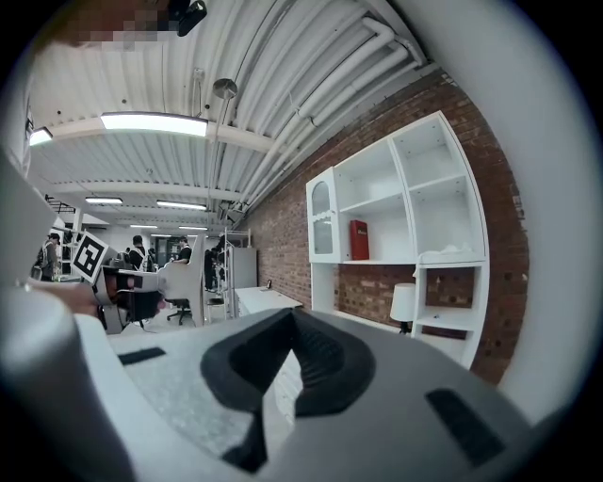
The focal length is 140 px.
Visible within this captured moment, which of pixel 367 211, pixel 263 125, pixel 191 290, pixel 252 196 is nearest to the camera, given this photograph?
pixel 191 290

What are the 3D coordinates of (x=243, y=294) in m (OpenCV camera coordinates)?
(-0.767, 0.802, 1.962)

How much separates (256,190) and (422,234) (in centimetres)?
244.7

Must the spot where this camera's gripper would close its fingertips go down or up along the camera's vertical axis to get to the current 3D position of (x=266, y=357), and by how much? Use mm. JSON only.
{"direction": "down", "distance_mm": 21}

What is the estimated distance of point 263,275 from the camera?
8.764ft

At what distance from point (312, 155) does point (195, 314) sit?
184.3cm

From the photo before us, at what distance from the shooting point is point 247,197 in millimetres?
2834

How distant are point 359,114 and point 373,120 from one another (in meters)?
0.184

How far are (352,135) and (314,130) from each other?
0.384m

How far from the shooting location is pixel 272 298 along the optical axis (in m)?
1.779

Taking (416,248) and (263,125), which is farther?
(263,125)

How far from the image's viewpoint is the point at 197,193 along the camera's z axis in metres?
2.631

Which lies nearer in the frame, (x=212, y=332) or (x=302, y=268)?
(x=212, y=332)

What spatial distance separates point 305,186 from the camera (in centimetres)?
167.6

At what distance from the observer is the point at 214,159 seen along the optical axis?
1.870 metres

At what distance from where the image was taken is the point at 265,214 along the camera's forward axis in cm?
272.9

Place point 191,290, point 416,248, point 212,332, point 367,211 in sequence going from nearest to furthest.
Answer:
point 212,332 < point 191,290 < point 416,248 < point 367,211

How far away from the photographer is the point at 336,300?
1200 mm

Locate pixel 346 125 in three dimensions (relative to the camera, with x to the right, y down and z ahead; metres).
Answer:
(0.498, -1.127, 1.147)

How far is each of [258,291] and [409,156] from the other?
2.372 m

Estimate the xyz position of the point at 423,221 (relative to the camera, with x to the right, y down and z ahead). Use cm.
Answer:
(67.1, -9.5, 60.2)

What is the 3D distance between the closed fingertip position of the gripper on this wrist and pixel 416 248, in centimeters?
63.7

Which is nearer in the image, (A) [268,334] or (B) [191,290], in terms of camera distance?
(A) [268,334]

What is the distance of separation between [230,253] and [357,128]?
9.139 ft

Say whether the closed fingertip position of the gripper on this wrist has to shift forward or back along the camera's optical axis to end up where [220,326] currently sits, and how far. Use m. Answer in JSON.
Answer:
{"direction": "back", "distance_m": 0.033}

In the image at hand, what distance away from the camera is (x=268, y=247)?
2544mm

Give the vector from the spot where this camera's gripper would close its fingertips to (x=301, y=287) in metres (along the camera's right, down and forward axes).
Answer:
(0.080, 0.519, 1.548)
